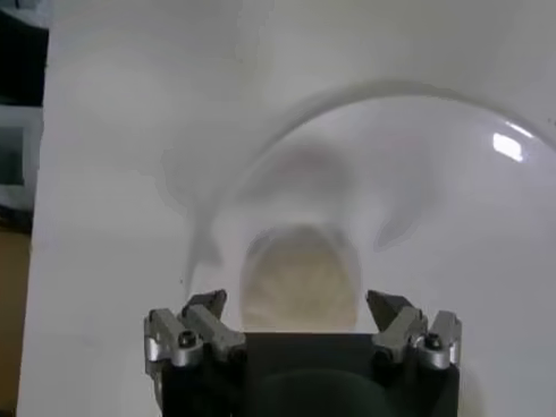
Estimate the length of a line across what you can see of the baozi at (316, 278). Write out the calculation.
True size ≈ 8.8 cm
Edges: (242, 278), (360, 278)
Size in the image = 360 - 242 = 118 px
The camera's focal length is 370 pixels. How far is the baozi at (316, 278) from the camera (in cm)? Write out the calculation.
Depth = focal length · true size / size in the image = 370 · 8.8 / 118 = 27.6 cm
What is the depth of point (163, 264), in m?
0.279
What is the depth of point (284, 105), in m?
0.289
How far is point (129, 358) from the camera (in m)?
0.272
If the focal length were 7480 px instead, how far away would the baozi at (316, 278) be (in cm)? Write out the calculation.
Depth = focal length · true size / size in the image = 7480 · 8.8 / 118 = 557.8 cm
